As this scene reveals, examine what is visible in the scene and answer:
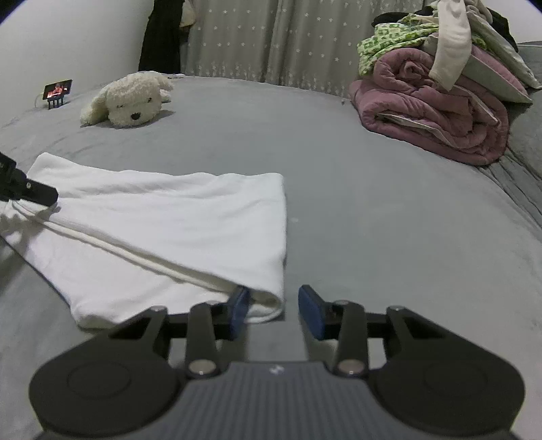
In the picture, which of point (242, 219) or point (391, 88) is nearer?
point (242, 219)

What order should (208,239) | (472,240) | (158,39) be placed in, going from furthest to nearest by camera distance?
(158,39)
(472,240)
(208,239)

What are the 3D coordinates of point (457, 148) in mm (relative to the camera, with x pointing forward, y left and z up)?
(602, -570, 266)

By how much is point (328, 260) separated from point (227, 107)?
573 mm

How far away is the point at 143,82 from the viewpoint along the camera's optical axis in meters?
0.403

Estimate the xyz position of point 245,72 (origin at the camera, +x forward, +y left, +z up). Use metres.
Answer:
(2.045, 0.284, 1.534)

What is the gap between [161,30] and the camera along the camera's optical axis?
167.0 centimetres

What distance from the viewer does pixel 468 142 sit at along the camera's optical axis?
0.586 metres

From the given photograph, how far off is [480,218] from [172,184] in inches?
18.42

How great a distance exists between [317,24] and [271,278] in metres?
2.433

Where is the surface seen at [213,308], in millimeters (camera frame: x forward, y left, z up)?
(94, 24, -30)

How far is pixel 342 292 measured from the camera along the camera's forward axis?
180 millimetres

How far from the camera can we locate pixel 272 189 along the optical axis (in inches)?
10.51

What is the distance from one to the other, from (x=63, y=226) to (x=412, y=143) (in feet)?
2.647

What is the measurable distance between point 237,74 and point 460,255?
247.4 centimetres

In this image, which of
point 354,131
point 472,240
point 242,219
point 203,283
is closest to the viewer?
point 203,283

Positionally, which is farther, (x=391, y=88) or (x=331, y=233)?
(x=391, y=88)

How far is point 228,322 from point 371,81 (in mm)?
955

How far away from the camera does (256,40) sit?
182.9 centimetres

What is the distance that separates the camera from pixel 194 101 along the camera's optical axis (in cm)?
65.2

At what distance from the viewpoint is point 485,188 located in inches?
18.30

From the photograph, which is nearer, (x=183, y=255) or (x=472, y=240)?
(x=183, y=255)

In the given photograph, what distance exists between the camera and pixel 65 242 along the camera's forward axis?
0.170 metres
